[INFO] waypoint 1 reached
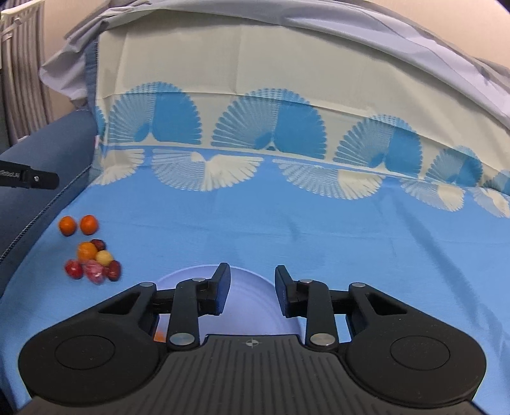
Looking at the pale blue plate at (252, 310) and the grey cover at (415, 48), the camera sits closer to the pale blue plate.
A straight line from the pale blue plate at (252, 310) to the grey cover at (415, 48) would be 69.9 cm long.
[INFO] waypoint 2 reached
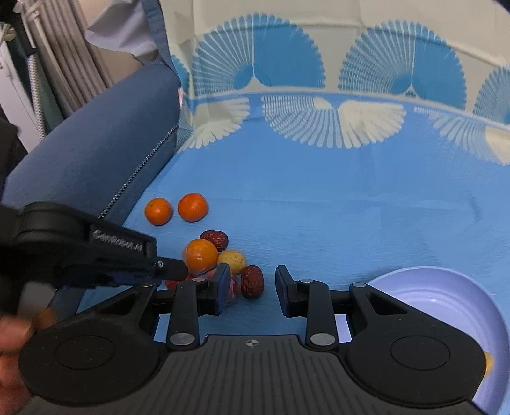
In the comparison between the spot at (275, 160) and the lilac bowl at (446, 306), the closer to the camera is the lilac bowl at (446, 306).
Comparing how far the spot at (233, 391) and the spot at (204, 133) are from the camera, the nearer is the spot at (233, 391).
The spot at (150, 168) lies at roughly 39.1 cm from the camera.
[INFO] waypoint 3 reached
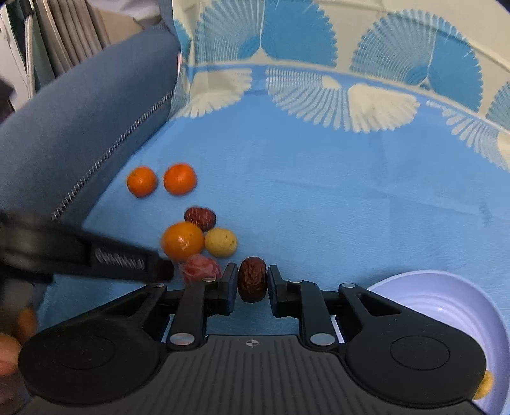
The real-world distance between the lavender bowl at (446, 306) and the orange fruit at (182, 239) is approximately 23.5 cm.
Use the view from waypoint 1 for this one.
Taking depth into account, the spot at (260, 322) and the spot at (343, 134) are 47.9 cm apart.
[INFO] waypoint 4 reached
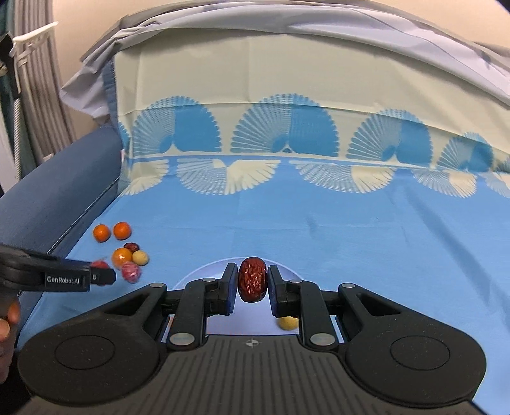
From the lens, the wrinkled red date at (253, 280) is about 13.1 cm away.
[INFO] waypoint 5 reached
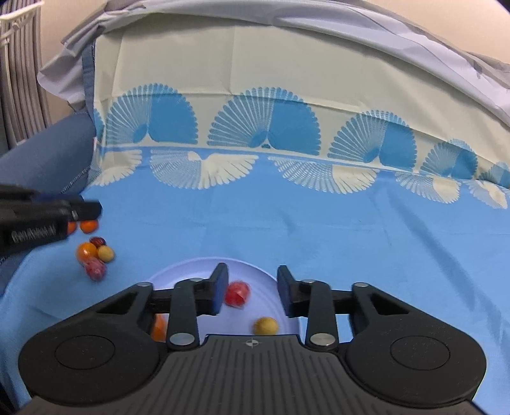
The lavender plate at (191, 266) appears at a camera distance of 30.5 cm.
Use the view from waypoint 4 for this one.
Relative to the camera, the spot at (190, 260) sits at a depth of 38.3 cm.
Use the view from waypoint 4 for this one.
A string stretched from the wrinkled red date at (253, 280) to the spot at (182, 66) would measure 60.8 cm.
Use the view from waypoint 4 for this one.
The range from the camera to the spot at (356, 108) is 52.7 cm.
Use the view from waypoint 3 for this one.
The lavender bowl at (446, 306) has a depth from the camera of 13.9 cm.
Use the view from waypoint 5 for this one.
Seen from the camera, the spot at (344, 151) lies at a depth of 57.3 cm.
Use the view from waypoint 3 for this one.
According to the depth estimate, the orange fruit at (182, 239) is 19.4 cm from the camera.
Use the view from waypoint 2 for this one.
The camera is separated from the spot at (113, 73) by 69.5 cm.
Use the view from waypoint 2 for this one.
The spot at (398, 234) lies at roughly 22.3 cm from the camera.
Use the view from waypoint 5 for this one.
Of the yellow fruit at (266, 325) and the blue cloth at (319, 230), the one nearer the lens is the yellow fruit.
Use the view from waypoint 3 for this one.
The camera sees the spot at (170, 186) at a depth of 25.4 cm.
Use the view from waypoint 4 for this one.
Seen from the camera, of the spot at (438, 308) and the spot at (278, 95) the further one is the spot at (278, 95).
